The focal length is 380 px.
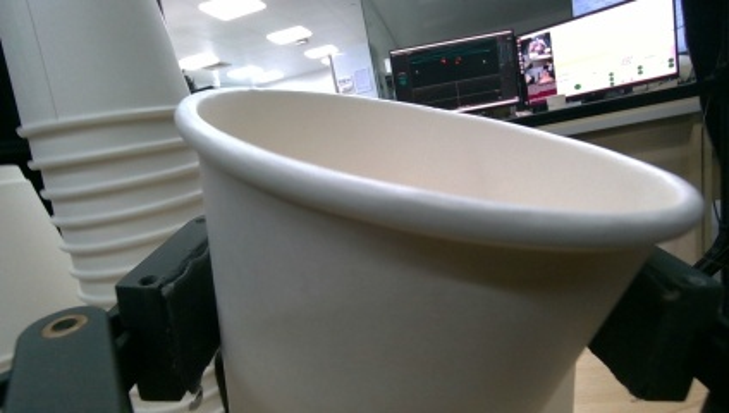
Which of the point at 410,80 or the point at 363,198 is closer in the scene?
the point at 363,198

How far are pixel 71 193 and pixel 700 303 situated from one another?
0.762 feet

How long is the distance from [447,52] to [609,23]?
71.3 cm

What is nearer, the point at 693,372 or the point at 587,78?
the point at 693,372

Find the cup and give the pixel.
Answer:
(413, 284)

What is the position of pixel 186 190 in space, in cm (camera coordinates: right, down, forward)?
(-9.5, -0.9, 20.1)

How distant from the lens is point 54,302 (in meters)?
0.233

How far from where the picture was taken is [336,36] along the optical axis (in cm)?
301.9

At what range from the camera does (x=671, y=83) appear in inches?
64.17

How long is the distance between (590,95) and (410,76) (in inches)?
33.95

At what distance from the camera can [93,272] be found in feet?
0.625

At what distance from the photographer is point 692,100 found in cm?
133.3

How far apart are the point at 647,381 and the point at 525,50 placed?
6.777ft

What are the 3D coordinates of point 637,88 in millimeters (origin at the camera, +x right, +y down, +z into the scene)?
(1248, -536, 1690)

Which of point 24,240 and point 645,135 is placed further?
point 645,135

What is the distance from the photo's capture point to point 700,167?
4.658ft

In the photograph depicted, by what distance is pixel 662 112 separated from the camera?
1.373 meters

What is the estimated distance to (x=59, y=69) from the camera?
0.559ft
